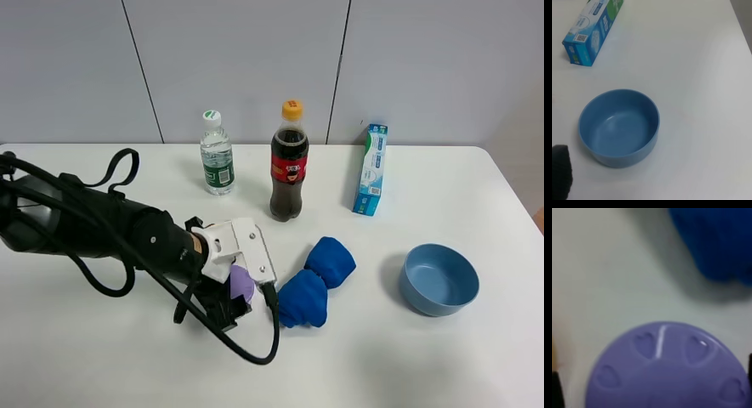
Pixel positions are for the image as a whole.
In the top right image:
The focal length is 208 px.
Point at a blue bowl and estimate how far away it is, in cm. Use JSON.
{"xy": [618, 127], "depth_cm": 39.8}
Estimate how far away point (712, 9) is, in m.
0.70
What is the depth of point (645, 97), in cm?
38.9
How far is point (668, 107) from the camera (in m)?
0.44
